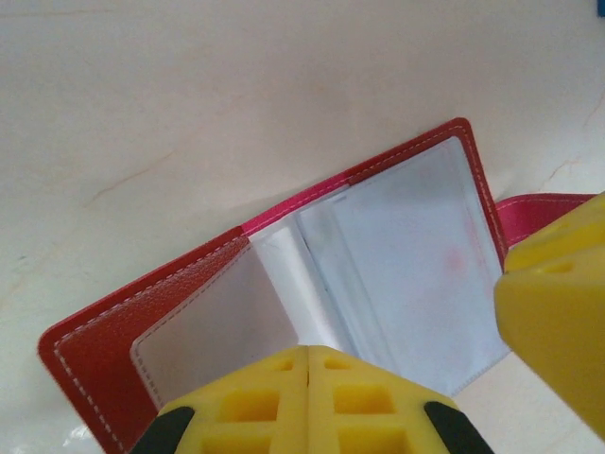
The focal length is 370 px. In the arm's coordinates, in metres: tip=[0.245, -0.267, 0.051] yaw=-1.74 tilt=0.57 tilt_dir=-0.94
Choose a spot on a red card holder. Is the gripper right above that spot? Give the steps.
Red card holder: pixel (89, 350)
Going straight down, the gripper lands at: (270, 329)
Gap right in the picture ≈ -0.052 m
Gap up in the picture ≈ 0.001 m
Picture right, in the arm's axes = (cos(yaw), sin(yaw)) = (cos(-1.74), sin(-1.74)) = (-0.168, -0.986)
Picture up, in the arm's axes = (-sin(yaw), cos(yaw)) = (0.986, -0.168)
Move = gap right · picture right + gap up · picture up = -0.052 · (-0.168, -0.986) + 0.001 · (0.986, -0.168) = (0.010, 0.051) m
Target = tip + move = (0.245, -0.267) + (0.010, 0.051) = (0.255, -0.216) m
Length of the move = √(0.010² + 0.051²) = 0.052 m
Lined up (within 0.02 m)? 0.052 ≥ 0.02, so no
